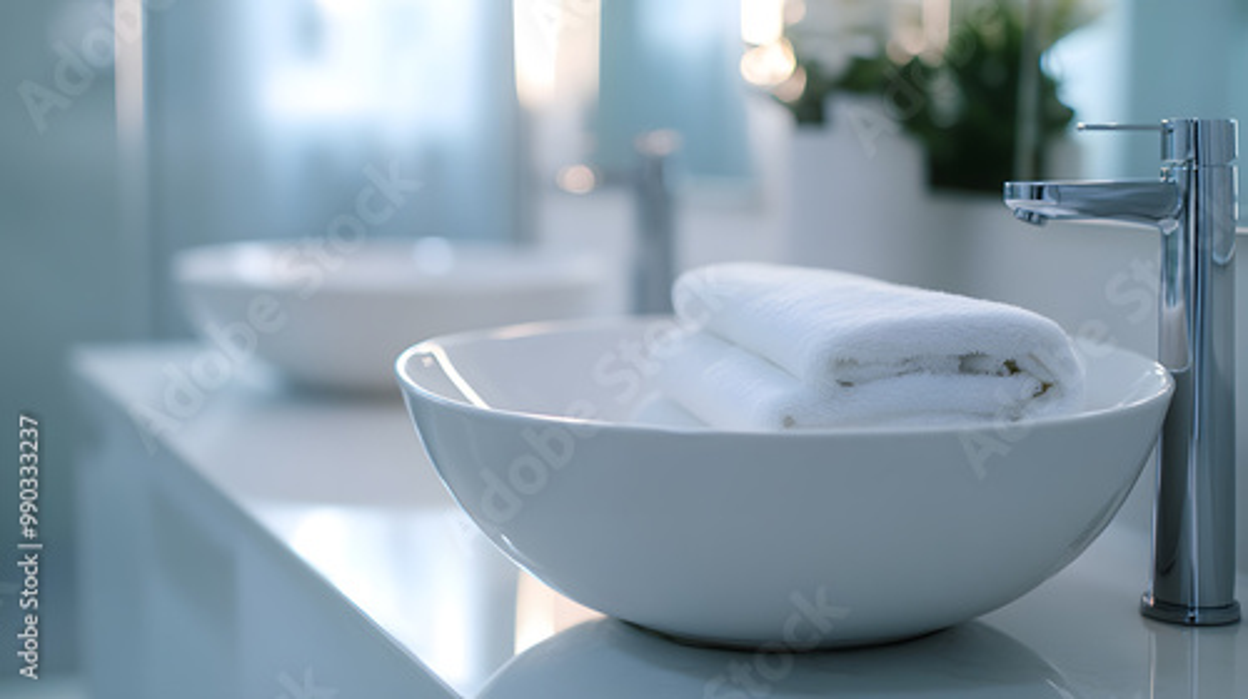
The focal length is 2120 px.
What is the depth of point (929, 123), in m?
1.690
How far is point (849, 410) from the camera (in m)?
1.072
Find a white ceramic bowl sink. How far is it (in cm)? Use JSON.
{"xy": [765, 493], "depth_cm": 100.4}
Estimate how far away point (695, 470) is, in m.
1.002
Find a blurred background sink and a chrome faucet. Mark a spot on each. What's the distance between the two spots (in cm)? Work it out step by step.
Blurred background sink: at (370, 298), depth ~ 182.2 cm
Chrome faucet: at (1181, 350), depth ~ 114.1 cm
Gap in the image plane ~ 52.0 cm
Depth gap = 182.2 - 114.1 = 68.1 cm
Total distance = sqrt(gap in the image plane**2 + depth gap**2) = sqrt(52.0**2 + 68.1**2) = 85.7 cm
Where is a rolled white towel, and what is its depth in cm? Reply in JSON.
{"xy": [859, 353], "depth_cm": 106.0}
